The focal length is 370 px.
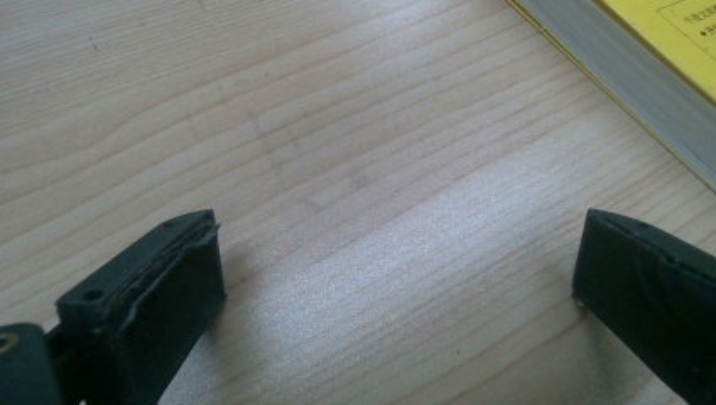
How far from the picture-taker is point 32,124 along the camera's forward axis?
0.407 feet

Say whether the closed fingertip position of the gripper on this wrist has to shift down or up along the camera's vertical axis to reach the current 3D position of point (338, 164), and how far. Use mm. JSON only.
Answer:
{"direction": "up", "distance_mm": 20}

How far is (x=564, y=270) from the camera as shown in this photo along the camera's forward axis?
0.331ft

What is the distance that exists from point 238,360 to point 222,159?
0.06 meters

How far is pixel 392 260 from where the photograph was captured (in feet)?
0.34

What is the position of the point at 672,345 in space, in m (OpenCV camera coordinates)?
(0.054, 0.025, 0.063)

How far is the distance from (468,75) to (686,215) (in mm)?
79

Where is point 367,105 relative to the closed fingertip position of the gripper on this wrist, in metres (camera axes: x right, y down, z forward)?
(-0.007, -0.041, 0.012)

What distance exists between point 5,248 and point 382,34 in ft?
0.46

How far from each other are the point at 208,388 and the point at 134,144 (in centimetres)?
8.1

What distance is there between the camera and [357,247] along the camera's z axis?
0.10 meters

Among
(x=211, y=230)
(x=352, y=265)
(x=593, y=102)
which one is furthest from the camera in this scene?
(x=593, y=102)

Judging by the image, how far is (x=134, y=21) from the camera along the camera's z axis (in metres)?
0.14

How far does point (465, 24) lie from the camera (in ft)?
0.46

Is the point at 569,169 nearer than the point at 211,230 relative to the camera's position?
No

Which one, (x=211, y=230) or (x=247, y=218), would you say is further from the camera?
(x=247, y=218)

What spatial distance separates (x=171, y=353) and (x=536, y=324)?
86 mm

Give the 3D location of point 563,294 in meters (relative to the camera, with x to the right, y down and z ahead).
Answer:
(0.055, 0.025, 0.098)

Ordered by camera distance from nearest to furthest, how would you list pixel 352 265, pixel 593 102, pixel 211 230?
pixel 211 230 < pixel 352 265 < pixel 593 102

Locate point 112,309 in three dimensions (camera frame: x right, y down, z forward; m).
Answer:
(-0.037, 0.016, 0.054)

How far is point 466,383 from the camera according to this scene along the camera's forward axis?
0.09m

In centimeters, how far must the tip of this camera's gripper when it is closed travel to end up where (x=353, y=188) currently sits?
1.6

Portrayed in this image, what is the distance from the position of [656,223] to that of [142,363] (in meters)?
0.13

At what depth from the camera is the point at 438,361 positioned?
9.2 cm

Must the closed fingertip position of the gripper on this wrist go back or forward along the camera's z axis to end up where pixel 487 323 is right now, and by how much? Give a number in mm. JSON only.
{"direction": "back", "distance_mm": 18}

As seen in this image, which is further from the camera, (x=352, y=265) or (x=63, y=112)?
(x=63, y=112)

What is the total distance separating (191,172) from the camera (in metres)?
0.12
